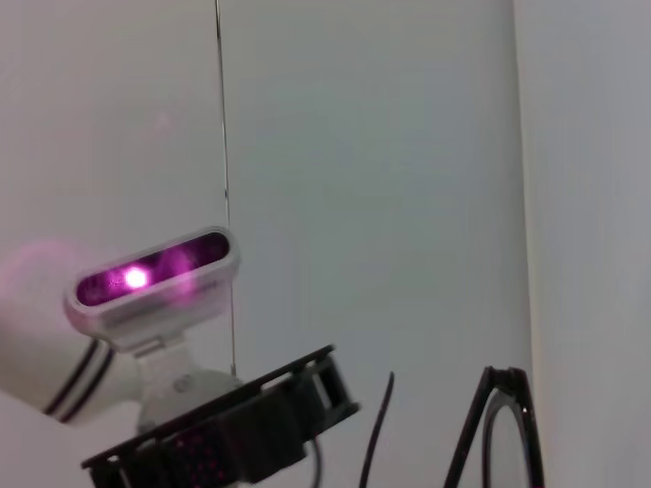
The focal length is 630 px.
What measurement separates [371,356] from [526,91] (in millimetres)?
358

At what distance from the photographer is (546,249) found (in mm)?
744

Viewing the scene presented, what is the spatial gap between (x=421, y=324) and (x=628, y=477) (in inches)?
10.72

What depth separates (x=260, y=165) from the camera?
71.9cm

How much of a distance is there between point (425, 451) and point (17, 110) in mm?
606

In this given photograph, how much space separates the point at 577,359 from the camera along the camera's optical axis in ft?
2.38

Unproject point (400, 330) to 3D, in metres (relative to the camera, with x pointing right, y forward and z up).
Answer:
(0.090, 0.754, -0.103)

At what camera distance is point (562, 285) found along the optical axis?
0.73 meters

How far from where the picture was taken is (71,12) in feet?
2.24

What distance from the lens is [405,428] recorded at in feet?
2.53

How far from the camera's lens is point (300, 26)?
70.8cm

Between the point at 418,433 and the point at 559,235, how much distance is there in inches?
11.37

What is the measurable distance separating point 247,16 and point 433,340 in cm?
42.8

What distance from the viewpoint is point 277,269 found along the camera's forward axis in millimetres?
732

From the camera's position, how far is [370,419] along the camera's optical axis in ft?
2.53

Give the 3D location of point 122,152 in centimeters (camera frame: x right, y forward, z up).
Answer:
(-22.2, 69.9, 10.0)

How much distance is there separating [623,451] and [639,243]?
24.0 cm

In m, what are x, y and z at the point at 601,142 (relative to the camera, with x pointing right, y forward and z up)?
(0.280, 0.650, 0.103)
